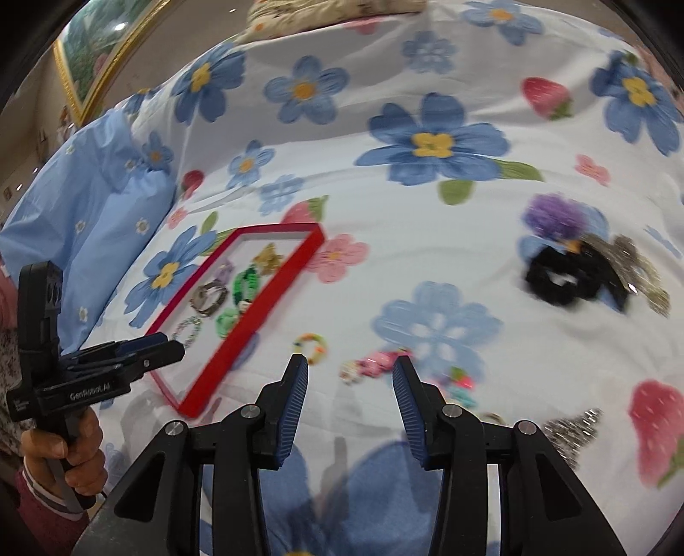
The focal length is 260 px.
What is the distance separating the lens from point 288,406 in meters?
0.085

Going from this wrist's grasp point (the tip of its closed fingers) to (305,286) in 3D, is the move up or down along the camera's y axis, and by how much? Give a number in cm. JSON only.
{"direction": "up", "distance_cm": 4.5}

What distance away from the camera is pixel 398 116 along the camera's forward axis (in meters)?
0.434

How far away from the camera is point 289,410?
0.277 ft

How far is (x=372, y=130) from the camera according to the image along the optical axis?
46.3 cm

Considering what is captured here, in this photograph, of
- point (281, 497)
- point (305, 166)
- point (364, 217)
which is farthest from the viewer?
point (305, 166)

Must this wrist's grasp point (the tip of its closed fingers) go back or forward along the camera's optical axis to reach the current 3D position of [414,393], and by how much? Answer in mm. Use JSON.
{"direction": "back", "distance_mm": 40}

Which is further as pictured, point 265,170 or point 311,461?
point 265,170

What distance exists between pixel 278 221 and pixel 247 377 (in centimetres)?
30.2

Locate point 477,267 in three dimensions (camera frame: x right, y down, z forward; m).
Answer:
(0.129, -0.026, 0.239)

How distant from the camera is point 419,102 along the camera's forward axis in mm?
407

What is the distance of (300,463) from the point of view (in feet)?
0.540

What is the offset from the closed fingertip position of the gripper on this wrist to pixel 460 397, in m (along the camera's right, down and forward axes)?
(0.081, 0.038, 0.040)

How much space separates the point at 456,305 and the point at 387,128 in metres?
0.413

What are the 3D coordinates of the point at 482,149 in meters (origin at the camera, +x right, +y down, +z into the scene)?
(0.239, -0.255, 0.370)

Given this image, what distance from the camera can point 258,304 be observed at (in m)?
0.279

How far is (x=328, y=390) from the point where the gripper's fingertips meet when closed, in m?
0.091

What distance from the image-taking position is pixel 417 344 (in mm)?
214

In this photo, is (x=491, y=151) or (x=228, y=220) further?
(x=228, y=220)

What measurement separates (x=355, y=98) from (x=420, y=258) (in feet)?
1.305

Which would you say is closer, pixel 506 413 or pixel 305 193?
pixel 506 413

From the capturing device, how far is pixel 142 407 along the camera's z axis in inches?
8.65

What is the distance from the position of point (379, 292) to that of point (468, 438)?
20.4 cm

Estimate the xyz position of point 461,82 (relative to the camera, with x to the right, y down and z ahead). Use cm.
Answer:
(22.5, -41.4, 35.6)

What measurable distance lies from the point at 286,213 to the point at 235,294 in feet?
0.629

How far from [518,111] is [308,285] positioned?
510 millimetres

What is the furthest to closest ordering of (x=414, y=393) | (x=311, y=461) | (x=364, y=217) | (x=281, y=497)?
(x=364, y=217), (x=311, y=461), (x=281, y=497), (x=414, y=393)
